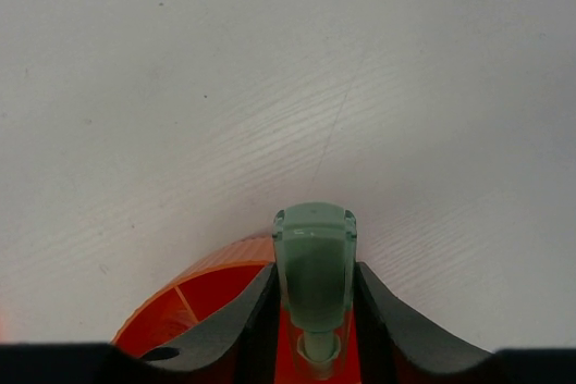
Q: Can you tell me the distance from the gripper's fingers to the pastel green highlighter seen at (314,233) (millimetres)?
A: 24
